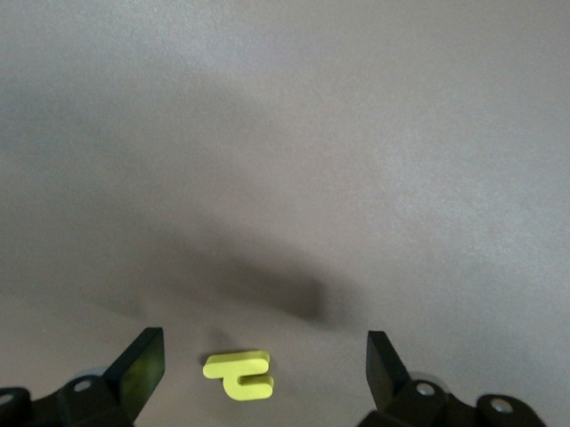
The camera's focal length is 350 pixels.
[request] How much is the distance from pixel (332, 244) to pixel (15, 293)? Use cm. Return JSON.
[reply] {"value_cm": 16.5}
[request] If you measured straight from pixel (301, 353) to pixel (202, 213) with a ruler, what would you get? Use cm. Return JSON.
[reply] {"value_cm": 8.9}
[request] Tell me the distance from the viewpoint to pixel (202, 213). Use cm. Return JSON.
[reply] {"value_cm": 16.8}
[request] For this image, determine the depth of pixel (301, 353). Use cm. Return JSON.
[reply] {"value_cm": 18.0}
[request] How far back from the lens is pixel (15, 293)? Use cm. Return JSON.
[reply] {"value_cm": 17.6}
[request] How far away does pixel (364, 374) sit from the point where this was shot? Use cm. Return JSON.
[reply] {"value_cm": 18.2}
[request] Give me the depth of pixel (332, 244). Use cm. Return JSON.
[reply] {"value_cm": 16.9}
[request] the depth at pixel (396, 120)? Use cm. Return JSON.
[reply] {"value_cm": 15.8}
